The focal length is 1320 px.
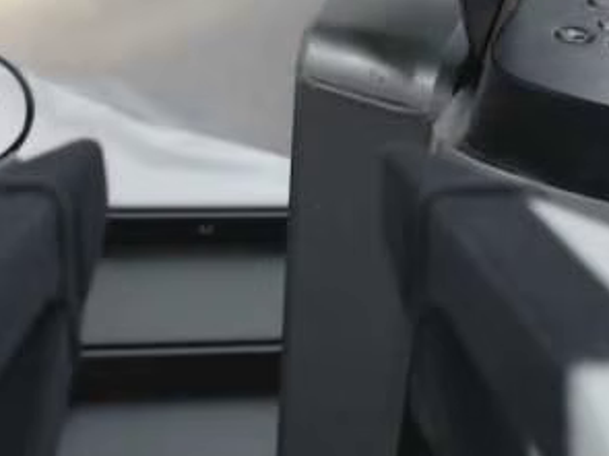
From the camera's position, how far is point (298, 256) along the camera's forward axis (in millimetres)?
484

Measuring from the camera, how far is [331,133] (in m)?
0.457

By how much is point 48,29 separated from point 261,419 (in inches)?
16.27

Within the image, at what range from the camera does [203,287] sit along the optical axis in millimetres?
815

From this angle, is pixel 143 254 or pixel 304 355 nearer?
pixel 304 355

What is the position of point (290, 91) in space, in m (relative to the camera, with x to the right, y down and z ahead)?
(-0.011, -0.104, 0.996)

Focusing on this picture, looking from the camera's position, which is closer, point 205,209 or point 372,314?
point 372,314

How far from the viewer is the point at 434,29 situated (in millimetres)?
447

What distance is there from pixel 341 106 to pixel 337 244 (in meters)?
0.052

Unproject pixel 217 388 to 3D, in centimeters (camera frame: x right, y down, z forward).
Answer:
(-4.9, 9.1, 74.7)

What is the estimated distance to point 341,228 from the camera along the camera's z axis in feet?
1.540

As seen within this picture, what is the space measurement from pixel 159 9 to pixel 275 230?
0.690 feet

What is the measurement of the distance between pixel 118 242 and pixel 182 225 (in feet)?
0.143

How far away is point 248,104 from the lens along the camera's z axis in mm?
1006

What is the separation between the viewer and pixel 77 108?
1017 millimetres

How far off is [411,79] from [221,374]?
1.142 feet

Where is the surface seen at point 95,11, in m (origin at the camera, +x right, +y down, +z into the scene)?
(-0.158, -0.164, 0.985)

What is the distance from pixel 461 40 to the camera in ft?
1.461

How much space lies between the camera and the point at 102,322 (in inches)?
30.11

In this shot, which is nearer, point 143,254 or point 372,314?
point 372,314

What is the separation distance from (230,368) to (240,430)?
0.153 ft
